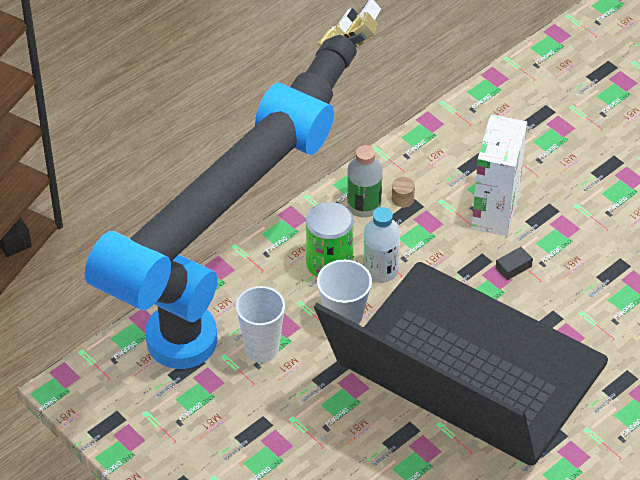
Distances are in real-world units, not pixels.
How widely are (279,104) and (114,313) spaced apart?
134.8cm

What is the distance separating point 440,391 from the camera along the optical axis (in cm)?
295.5

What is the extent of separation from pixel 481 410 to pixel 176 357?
488 mm

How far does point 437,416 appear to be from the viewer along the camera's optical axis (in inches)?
121.30

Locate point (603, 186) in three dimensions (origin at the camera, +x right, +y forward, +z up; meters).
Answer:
(0.461, 3.372, 0.087)

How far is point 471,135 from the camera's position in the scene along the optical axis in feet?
11.297

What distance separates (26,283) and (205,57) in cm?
75.7

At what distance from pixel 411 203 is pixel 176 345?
47.8 centimetres

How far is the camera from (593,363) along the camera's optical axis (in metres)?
3.131

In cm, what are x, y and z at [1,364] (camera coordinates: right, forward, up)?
(-65.3, 425.1, -25.5)

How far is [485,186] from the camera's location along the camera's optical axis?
127.06 inches

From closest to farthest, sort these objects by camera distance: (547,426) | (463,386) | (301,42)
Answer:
(463,386), (547,426), (301,42)

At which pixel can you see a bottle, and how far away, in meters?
(381, 246), 3.176 meters

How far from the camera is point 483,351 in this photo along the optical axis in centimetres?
314.4

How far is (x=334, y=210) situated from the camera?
10.482 feet

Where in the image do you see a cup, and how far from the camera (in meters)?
[345,288], 3.201 meters

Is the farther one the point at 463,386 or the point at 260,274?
the point at 260,274

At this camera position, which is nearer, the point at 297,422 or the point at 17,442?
the point at 297,422

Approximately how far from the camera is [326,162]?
4.605m
